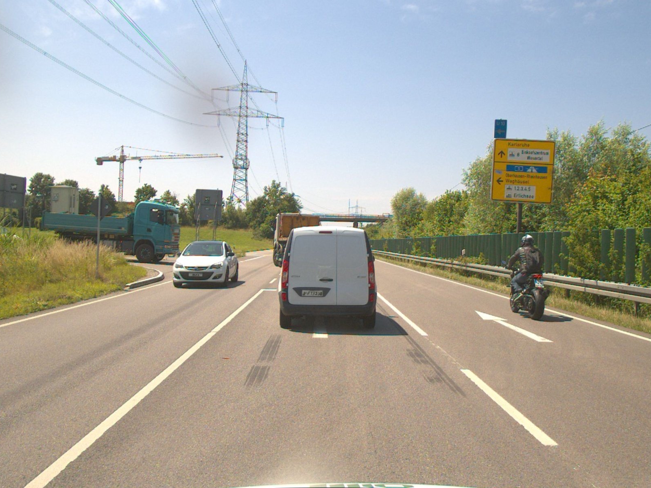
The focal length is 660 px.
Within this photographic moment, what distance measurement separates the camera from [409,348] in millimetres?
9475

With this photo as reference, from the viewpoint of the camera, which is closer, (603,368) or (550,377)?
(550,377)

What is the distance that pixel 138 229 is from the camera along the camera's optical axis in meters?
37.8

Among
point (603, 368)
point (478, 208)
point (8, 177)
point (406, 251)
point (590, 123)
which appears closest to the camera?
point (603, 368)

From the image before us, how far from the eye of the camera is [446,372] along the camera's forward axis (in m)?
7.91

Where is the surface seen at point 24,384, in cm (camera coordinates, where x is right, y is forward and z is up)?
(-316, 690, -141)

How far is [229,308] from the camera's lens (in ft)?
49.5

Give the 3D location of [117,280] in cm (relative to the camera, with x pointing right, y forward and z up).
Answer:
(-659, 2086, -112)

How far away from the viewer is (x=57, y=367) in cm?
792

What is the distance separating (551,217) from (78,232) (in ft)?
85.2

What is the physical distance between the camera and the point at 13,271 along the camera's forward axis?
1867cm

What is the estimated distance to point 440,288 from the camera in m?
22.7

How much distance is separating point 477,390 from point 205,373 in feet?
10.1

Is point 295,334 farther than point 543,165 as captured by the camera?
No

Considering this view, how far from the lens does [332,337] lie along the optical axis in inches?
421

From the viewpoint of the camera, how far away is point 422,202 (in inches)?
2867

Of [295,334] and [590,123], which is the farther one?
[590,123]

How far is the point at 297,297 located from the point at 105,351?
3.43 meters

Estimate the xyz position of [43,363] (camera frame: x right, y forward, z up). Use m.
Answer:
(-3.48, 8.12, -1.40)

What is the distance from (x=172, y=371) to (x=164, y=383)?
0.55 m

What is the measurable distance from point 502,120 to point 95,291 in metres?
17.9

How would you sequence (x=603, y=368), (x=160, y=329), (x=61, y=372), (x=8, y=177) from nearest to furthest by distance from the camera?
(x=61, y=372), (x=603, y=368), (x=160, y=329), (x=8, y=177)

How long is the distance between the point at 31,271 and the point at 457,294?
1247 centimetres
